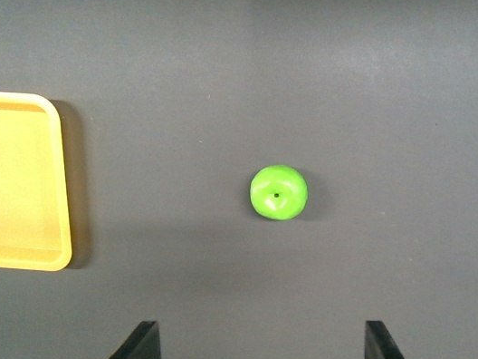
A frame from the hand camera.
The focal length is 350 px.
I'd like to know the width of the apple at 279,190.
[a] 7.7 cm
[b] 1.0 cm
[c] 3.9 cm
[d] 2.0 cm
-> [a] 7.7 cm
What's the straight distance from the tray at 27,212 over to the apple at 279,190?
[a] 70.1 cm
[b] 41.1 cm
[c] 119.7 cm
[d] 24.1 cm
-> [b] 41.1 cm
